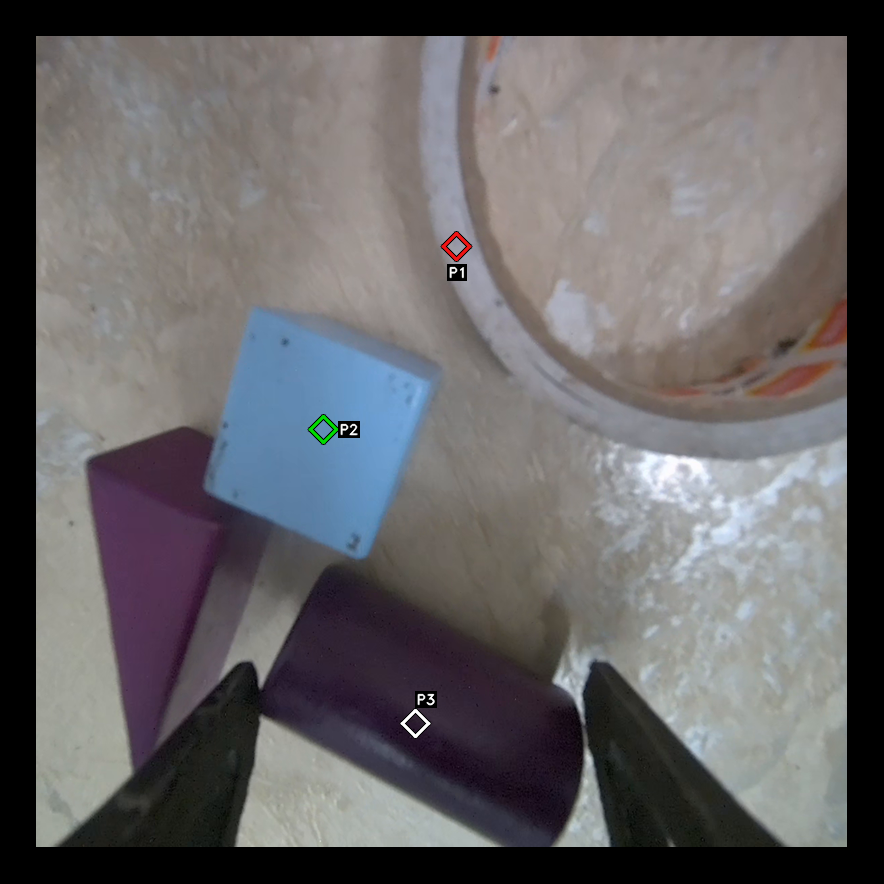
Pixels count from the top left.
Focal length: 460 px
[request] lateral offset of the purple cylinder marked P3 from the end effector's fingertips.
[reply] left 0.2 centimeters
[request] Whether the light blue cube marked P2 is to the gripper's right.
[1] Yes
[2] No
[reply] 2
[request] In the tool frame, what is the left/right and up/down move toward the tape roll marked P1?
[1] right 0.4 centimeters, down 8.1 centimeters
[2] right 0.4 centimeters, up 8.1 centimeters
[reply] 2
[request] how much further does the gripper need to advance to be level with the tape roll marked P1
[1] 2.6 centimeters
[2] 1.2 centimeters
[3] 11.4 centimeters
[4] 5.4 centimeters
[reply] 2
